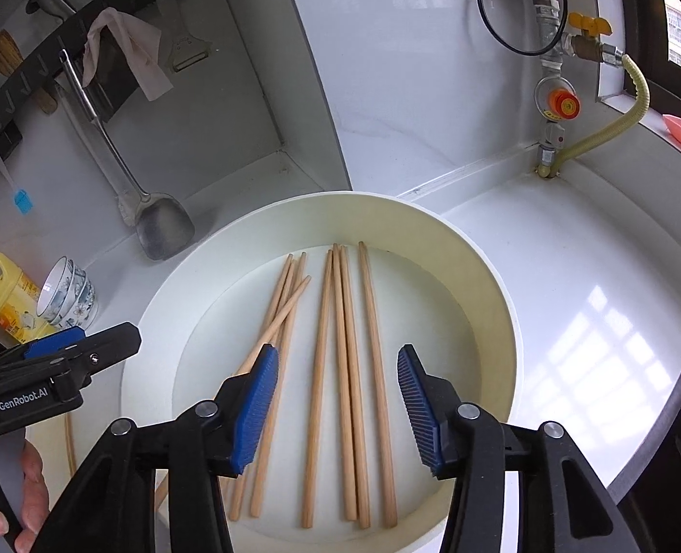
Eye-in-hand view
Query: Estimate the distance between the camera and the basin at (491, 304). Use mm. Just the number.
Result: 171
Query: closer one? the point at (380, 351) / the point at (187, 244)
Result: point at (380, 351)
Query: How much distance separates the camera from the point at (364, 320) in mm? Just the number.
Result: 232
